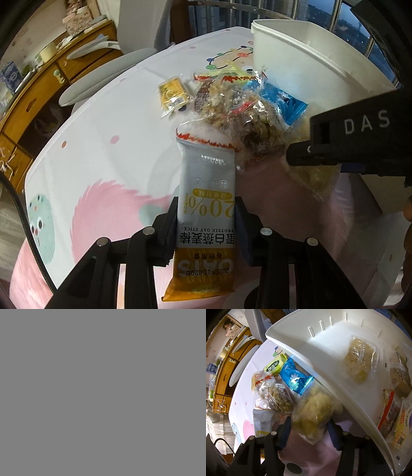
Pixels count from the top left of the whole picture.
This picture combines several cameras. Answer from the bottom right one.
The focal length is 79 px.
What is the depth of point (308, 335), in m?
0.14
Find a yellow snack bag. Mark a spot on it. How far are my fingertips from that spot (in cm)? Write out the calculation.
Where the fingertips would meet: at (309, 419), depth ≈ 12.9 cm
Yellow snack bag: at (315, 411), depth ≈ 9.8 cm
Forward = object depth - fingertip depth = 9.8 - 12.9 = -3.1 cm
Right of the fingertips ≈ 0.7 cm
Down from the fingertips ≈ -1.8 cm
Distance = √(forward² + right² + down²) = √((-3.1)² + 0.7² + (-1.8)²) = 3.7 cm
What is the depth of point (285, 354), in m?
0.16
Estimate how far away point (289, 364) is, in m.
0.13
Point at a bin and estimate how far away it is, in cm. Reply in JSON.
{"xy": [321, 351], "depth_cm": 14.1}
